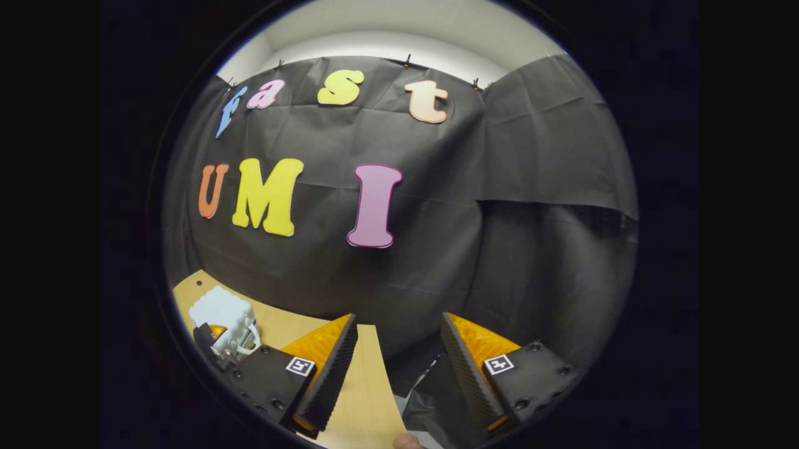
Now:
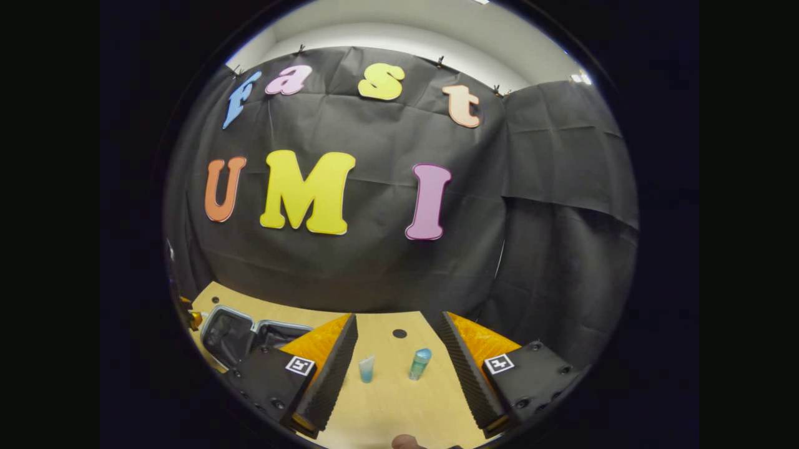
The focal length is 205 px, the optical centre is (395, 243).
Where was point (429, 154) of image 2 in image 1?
[380, 155]
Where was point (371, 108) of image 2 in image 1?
[328, 114]
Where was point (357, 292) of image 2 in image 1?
[306, 295]
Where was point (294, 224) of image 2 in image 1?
[255, 224]
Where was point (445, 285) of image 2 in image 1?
[402, 299]
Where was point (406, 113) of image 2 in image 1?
[361, 115]
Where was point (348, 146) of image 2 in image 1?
[302, 152]
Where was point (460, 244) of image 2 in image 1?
[422, 256]
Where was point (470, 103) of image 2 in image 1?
[437, 98]
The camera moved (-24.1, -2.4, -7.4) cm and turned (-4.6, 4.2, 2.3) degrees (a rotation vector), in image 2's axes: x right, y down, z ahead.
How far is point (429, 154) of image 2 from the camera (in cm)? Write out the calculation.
In image 1: (380, 155)
Lens distortion: too large to triangulate
Estimated depth ~ 70.4 cm
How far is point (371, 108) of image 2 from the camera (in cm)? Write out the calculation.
In image 1: (328, 114)
Lens distortion: too large to triangulate
Estimated depth ~ 63.3 cm
